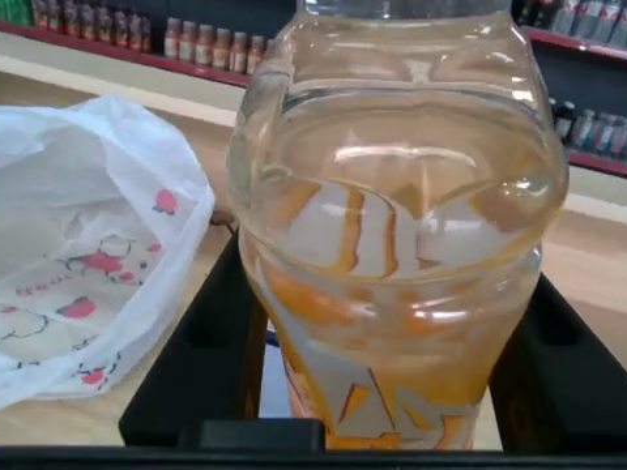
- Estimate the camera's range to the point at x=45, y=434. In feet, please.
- 1.0 feet
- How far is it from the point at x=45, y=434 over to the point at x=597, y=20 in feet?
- 6.7 feet
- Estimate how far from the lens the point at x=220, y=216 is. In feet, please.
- 2.1 feet
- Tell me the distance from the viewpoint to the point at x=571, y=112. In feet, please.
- 5.5 feet
